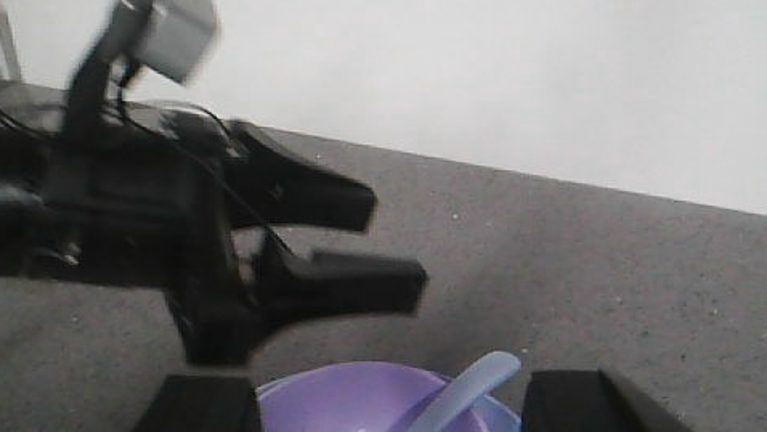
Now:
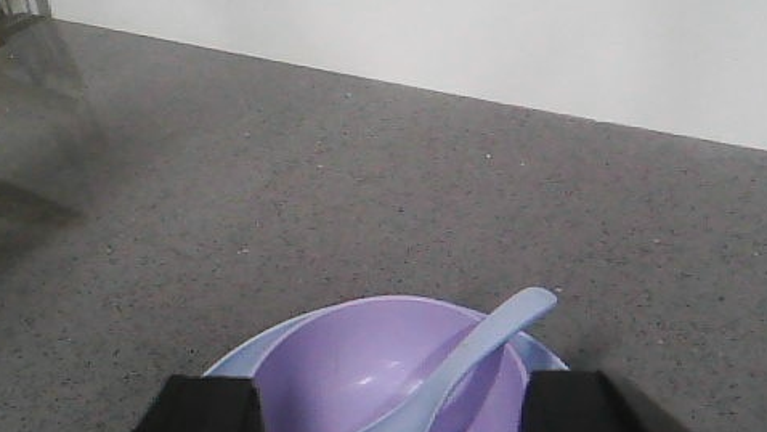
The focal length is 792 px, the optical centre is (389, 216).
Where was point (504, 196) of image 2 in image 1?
[470, 257]
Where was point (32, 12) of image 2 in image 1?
[3, 76]
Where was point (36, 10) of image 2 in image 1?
[7, 75]
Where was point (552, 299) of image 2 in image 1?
[516, 362]
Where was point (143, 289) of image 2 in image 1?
[109, 359]
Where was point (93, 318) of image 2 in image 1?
[58, 390]
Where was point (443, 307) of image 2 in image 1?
[409, 373]
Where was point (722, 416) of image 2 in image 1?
out of view
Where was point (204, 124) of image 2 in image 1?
hidden
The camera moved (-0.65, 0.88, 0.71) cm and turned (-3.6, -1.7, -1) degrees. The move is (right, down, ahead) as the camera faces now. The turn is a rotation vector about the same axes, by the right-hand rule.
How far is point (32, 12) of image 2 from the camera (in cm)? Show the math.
Match in image 1: (3, 76)
Lens distortion: small
Without the rotation = (3, 76) rotated by (3.6, 1.7, 1) degrees = (30, 20)
Shift in y = 20 - 12 = 8 px, too small to triangulate
Estimated depth: about 103.2 cm
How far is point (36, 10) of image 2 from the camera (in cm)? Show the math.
Match in image 1: (7, 75)
Lens distortion: small
Without the rotation = (7, 75) rotated by (3.6, 1.7, 1) degrees = (34, 19)
Shift in y = 19 - 10 = 9 px, too small to triangulate
Estimated depth: about 102.7 cm
